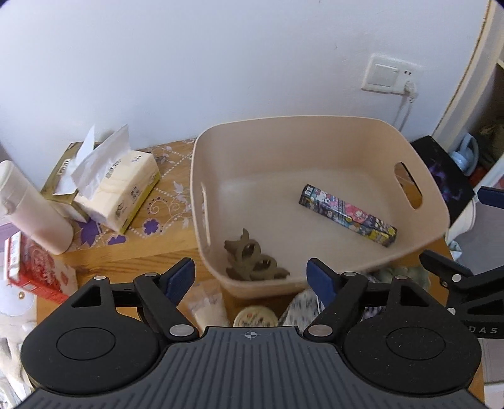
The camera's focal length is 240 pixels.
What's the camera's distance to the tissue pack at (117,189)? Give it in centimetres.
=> Around 28.8cm
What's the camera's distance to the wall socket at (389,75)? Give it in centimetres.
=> Around 38.4cm
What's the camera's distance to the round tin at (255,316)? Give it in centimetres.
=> Around 25.0cm
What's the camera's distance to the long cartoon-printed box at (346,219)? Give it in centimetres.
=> Around 32.1cm
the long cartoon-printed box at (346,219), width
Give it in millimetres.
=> Around 34mm
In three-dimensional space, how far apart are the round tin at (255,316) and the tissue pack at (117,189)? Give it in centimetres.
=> Around 24.6cm
